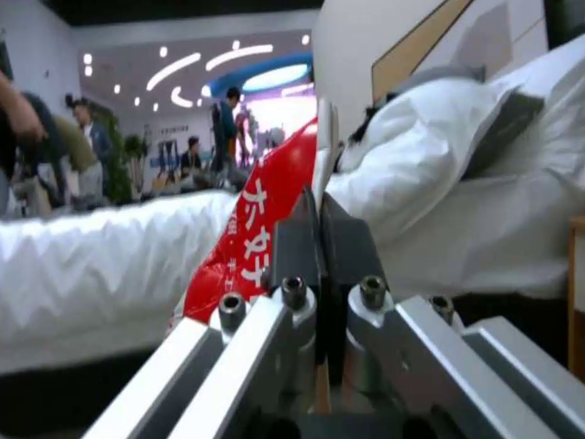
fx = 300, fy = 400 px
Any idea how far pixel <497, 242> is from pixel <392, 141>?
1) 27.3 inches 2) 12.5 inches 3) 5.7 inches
2) 12.5 inches

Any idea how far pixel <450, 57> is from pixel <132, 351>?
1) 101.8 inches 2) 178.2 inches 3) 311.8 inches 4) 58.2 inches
4) 58.2 inches

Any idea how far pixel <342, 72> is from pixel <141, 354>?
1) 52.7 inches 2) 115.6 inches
2) 115.6 inches

